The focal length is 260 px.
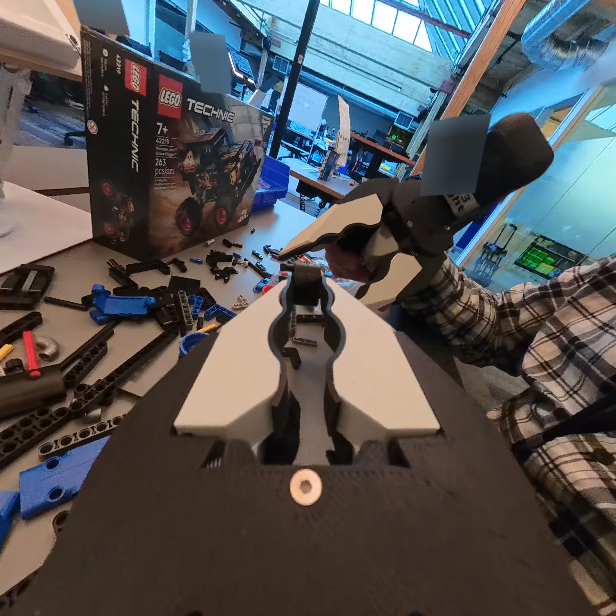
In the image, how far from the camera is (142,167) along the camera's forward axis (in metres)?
0.25

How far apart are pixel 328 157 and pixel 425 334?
1.71 metres

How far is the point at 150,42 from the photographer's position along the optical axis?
195.69 inches

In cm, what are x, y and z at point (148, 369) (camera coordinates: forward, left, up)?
(20.7, 12.8, -4.9)

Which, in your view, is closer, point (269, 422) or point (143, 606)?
point (143, 606)

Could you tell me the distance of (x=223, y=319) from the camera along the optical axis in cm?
28.0

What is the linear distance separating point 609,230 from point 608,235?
59 mm

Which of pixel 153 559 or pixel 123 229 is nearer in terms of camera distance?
pixel 153 559

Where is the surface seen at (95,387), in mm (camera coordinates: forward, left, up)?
(169, 138, -52)

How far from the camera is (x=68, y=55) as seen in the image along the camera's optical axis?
0.24 meters

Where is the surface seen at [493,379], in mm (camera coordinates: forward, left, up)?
(1876, -1348, -521)

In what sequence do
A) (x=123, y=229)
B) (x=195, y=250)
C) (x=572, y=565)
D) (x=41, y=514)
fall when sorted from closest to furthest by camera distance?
1. (x=41, y=514)
2. (x=572, y=565)
3. (x=123, y=229)
4. (x=195, y=250)

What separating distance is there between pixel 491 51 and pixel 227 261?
426.1cm

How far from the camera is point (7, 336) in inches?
7.07

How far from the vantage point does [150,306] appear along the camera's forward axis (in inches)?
9.42

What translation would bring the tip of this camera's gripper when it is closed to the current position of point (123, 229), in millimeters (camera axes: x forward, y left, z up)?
(139, 208, 73)

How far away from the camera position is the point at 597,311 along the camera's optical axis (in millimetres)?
270

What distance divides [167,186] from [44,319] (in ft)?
0.56

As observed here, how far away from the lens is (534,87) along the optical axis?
4219 millimetres

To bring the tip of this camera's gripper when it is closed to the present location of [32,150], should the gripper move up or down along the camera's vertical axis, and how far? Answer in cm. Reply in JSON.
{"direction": "up", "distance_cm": 25.0}

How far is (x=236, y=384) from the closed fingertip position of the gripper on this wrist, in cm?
8.8

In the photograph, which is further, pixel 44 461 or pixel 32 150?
pixel 32 150

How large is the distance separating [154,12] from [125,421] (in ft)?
26.18

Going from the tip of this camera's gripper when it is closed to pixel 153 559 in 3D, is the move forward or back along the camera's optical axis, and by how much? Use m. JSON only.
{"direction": "back", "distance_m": 0.111}

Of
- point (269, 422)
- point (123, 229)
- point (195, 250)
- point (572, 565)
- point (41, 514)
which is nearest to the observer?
point (269, 422)

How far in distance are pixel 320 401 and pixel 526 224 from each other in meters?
3.95

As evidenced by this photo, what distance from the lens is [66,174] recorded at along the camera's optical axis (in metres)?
0.41
